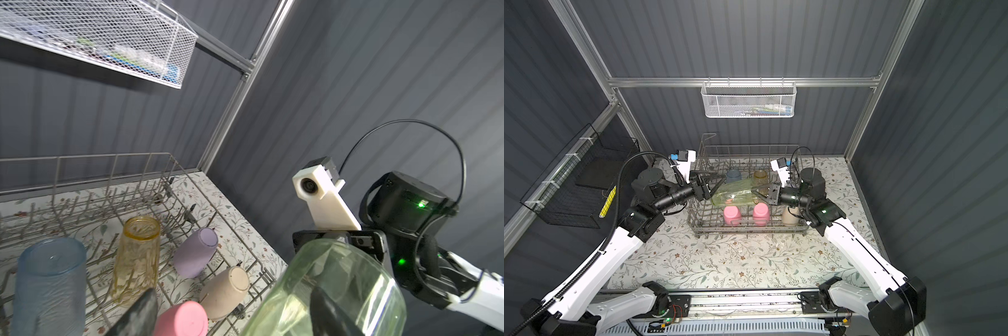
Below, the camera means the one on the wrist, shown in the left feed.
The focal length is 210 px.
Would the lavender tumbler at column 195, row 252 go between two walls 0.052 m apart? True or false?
False
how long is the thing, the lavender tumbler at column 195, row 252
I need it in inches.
5.0 in
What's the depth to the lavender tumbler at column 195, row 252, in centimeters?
44.9 cm
